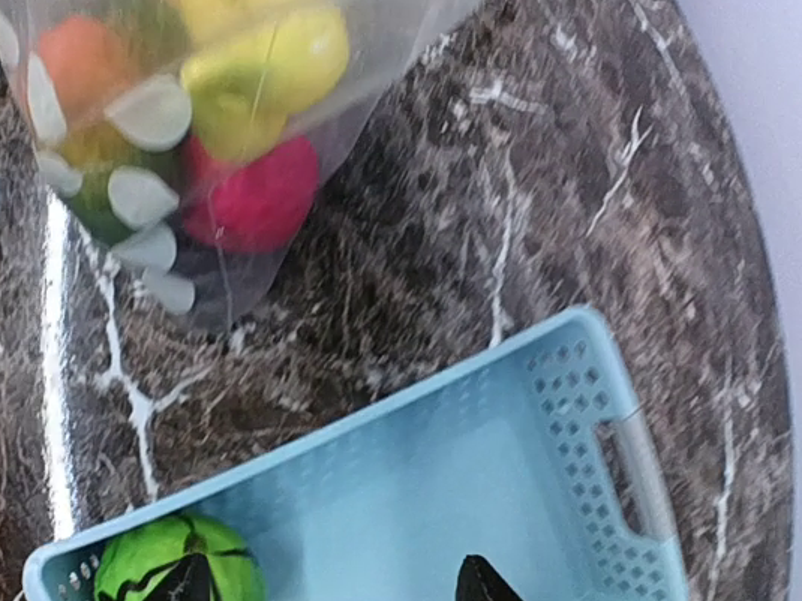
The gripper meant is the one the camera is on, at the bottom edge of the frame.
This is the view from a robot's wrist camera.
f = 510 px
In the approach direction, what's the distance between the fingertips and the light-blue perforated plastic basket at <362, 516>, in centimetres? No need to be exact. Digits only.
14
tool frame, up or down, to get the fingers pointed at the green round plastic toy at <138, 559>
down
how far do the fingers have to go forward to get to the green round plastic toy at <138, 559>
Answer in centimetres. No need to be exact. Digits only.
6
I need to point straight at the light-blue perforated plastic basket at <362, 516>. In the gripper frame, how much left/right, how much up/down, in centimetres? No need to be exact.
2 to the right and 13 down
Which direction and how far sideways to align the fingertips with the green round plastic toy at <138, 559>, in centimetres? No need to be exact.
8 to the left
